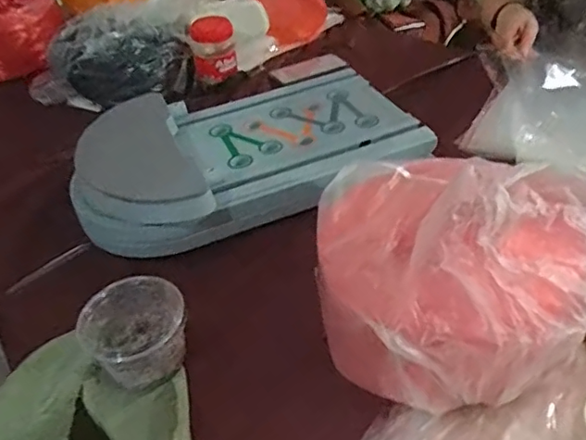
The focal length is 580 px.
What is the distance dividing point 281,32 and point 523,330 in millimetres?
981

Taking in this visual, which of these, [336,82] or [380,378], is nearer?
[380,378]

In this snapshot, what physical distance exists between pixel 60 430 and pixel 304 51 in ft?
3.126

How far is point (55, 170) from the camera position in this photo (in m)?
0.886

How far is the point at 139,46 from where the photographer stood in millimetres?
1064

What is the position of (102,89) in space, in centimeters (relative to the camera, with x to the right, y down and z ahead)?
(-36.7, -25.1, 109.9)

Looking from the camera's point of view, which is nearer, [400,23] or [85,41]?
[85,41]

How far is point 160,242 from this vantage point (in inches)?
30.29

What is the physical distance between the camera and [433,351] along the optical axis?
0.474 metres

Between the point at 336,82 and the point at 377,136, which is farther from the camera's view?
the point at 336,82

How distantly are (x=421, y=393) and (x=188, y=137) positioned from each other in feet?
1.775

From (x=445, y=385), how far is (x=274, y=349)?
220 mm

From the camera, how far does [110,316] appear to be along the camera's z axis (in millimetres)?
633

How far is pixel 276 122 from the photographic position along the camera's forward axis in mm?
938

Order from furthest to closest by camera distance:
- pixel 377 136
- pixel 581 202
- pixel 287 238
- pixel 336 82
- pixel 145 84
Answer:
pixel 145 84 → pixel 336 82 → pixel 377 136 → pixel 287 238 → pixel 581 202

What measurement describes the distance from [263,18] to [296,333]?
2.669 ft

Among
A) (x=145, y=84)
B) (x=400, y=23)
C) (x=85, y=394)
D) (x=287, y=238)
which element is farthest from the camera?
(x=400, y=23)

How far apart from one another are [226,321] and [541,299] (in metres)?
0.379

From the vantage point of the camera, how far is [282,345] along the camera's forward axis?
26.32 inches

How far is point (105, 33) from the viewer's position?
1060 millimetres

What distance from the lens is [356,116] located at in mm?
898

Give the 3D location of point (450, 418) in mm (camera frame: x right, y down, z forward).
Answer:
(150, 189, 553)

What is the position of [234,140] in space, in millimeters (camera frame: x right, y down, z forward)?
(-90, -123, 884)
